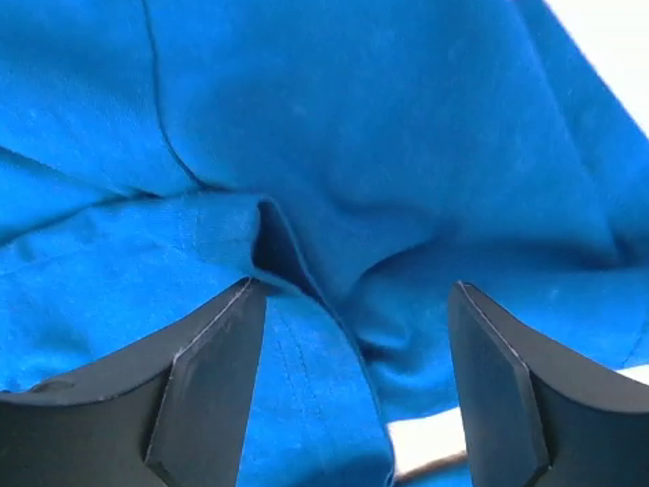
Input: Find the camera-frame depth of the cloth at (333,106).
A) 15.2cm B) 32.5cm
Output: A)
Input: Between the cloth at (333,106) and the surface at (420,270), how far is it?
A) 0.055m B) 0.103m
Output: A)
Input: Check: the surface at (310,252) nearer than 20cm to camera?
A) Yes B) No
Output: A)
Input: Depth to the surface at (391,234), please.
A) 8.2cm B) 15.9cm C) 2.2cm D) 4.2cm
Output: B)
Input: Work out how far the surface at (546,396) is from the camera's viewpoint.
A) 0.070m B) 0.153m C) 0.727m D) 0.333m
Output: A)
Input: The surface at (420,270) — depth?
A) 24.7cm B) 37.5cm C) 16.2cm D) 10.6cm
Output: C)
